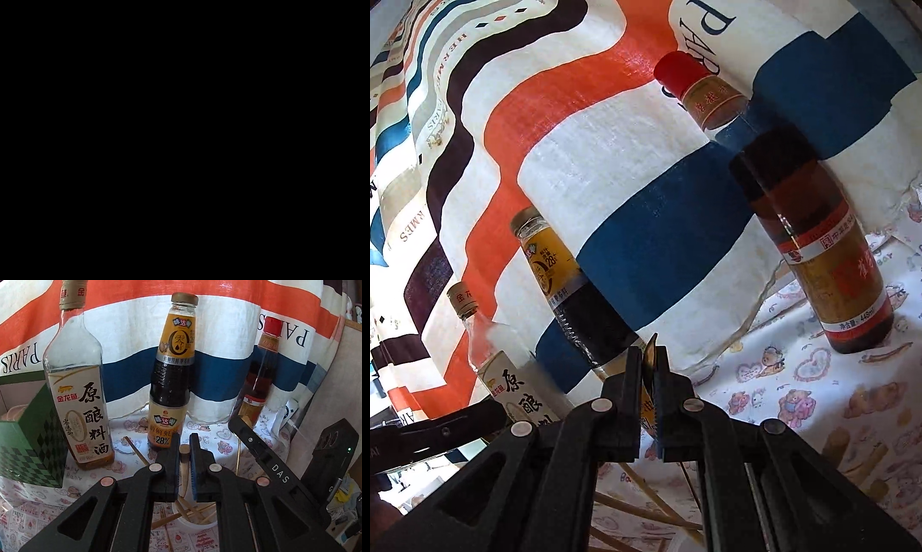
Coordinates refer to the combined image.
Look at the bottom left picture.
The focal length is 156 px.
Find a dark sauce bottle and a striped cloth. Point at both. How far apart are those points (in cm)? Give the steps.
Dark sauce bottle: pixel (173, 379), depth ~ 19.8 cm
Striped cloth: pixel (208, 290), depth ~ 15.6 cm
Difference in the image plane ~ 11.6 cm
Depth difference = 19.8 - 15.6 = 4.2 cm
Distance = sqrt(difference in the image plane**2 + depth difference**2) = sqrt(11.6**2 + 4.2**2) = 12.3 cm
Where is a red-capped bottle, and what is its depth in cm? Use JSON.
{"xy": [259, 379], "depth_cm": 27.3}
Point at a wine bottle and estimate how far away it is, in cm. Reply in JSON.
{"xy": [78, 384], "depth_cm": 13.5}
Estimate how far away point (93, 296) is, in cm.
13.2
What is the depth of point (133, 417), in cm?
29.4
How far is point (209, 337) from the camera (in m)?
0.183
